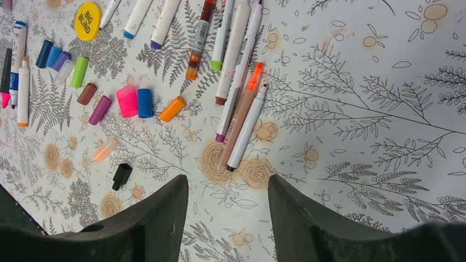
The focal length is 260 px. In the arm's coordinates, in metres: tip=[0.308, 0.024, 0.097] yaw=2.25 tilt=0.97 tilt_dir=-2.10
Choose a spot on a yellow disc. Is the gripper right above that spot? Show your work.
Yellow disc: pixel (88, 16)
Spot straight below the gripper: (276, 169)
Error right in the image ≈ -0.250 m
Error up in the image ≈ 0.194 m
Image right, in the arm's axes = (cos(yaw), sin(yaw)) = (cos(2.25), sin(2.25)) = (-0.628, 0.778)
Image up, in the arm's axes = (-sin(yaw), cos(yaw)) = (-0.778, -0.628)
Move = error right × image right + error up × image up = -0.250 × (-0.628, 0.778) + 0.194 × (-0.778, -0.628) = (0.006, -0.316) m
Goal = tip + move = (0.308, 0.024) + (0.006, -0.316) = (0.314, -0.292) m
Distance to move = √(0.006² + (-0.316)²) = 0.316 m
Lined up (within 0.02 m)? 0.316 ≥ 0.02, so no
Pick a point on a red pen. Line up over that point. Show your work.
Red pen: pixel (202, 28)
Spot straight below the gripper: (276, 169)
Error right in the image ≈ -0.072 m
Error up in the image ≈ 0.137 m
Image right, in the arm's axes = (cos(yaw), sin(yaw)) = (cos(2.25), sin(2.25)) = (-0.628, 0.778)
Image up, in the arm's axes = (-sin(yaw), cos(yaw)) = (-0.778, -0.628)
Move = error right × image right + error up × image up = -0.072 × (-0.628, 0.778) + 0.137 × (-0.778, -0.628) = (-0.061, -0.142) m
Goal = tip + move = (0.308, 0.024) + (-0.061, -0.142) = (0.247, -0.118) m
Distance to move = √((-0.061)² + (-0.142)²) = 0.155 m
Already lined up (within 0.02 m)? 0.155 ≥ 0.02, so no
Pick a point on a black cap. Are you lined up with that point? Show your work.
Black cap: pixel (123, 170)
Spot straight below the gripper: (276, 169)
Error right in the image ≈ -0.181 m
Error up in the image ≈ -0.007 m
Image right, in the arm's axes = (cos(yaw), sin(yaw)) = (cos(2.25), sin(2.25)) = (-0.628, 0.778)
Image up, in the arm's axes = (-sin(yaw), cos(yaw)) = (-0.778, -0.628)
Move = error right × image right + error up × image up = -0.181 × (-0.628, 0.778) + (-0.007) × (-0.778, -0.628) = (0.119, -0.136) m
Goal = tip + move = (0.308, 0.024) + (0.119, -0.136) = (0.427, -0.112) m
Distance to move = √(0.119² + (-0.136)²) = 0.181 m
Lined up (within 0.02 m)? 0.181 ≥ 0.02, so no
